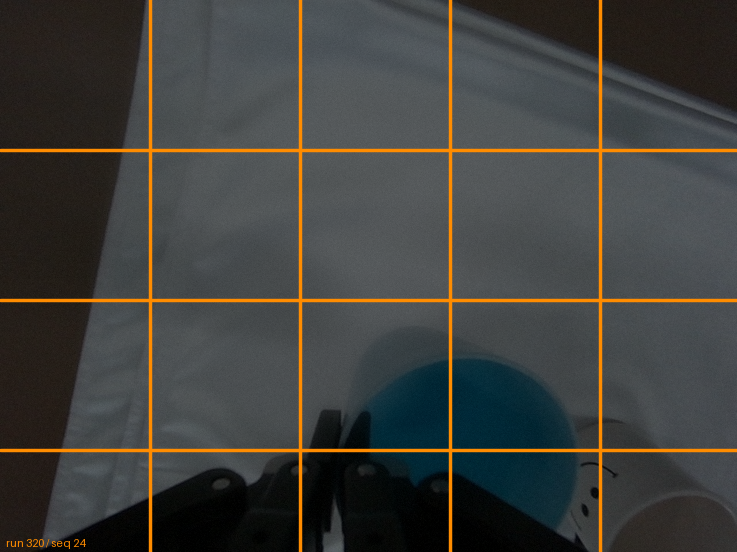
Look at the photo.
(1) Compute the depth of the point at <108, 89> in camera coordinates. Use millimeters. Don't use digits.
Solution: two hundred sixty-eight millimetres
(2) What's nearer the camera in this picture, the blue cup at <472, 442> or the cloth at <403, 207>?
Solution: the blue cup
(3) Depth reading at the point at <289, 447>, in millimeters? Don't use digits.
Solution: three hundred thirty-two millimetres
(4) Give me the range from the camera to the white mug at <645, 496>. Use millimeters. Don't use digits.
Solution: two hundred ninety millimetres
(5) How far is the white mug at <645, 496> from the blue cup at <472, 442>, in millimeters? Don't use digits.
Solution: one hundred seventy-three millimetres
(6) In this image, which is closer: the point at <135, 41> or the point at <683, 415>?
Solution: the point at <135, 41>
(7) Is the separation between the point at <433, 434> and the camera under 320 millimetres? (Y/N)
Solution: Y
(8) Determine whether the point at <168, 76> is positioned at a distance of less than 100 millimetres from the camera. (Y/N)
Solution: N
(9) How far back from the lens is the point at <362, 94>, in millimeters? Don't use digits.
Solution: two hundred eighty millimetres
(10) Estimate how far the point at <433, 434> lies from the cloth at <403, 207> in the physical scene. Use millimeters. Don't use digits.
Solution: one hundred forty-nine millimetres
